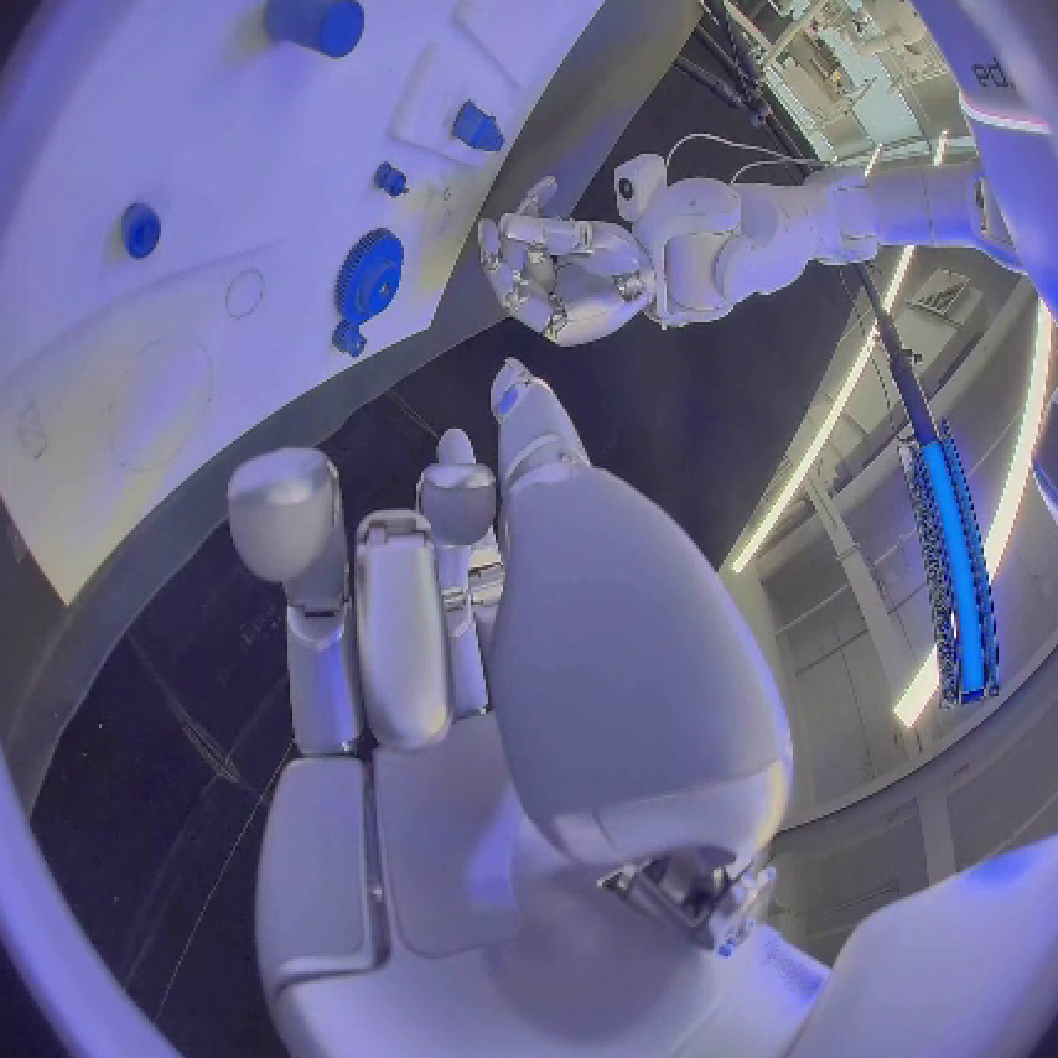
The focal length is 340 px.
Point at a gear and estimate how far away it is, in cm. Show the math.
Position in the image: (365, 273)
Endpoints: (348, 320), (391, 234)
Span in the image = √((391 - 348)² + (320 - 234)²) = 96 px
Actual span ≈ 5.8 cm
Distance = focal length · actual span / span in the image = 340 · 5.8 / 96 = 20.5 cm
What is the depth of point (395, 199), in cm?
18.2
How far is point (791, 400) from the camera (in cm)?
109.7
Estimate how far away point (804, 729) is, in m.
2.06
